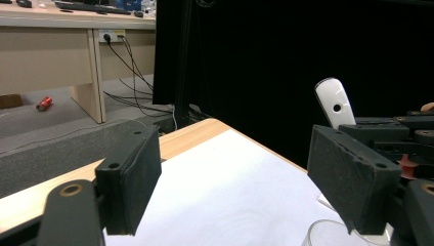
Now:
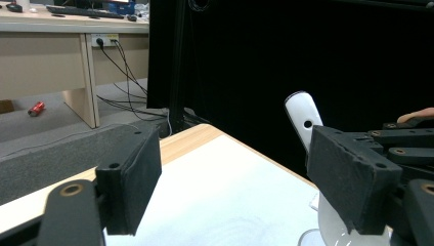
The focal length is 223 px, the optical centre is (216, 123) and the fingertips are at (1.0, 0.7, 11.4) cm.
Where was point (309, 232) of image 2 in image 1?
[318, 222]
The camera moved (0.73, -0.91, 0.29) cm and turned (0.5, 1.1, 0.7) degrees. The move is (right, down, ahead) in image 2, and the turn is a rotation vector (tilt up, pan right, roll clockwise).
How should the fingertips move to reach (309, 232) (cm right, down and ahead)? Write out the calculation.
In image 1: (318, 222)
Lens distortion: small, but there's too little parallax to triangulate reliably
Depth by eye ≈ 25.7 cm
Right of the camera ≈ 10.9 cm
Down from the camera ≈ 12.7 cm
From the fingertips = (right, down, depth) - fingertips = (10.9, 12.7, 25.7) - (1.0, 0.7, 11.4) = (9.9, 12.0, 14.3) cm
If I closed now, would that point be between the fingertips? no
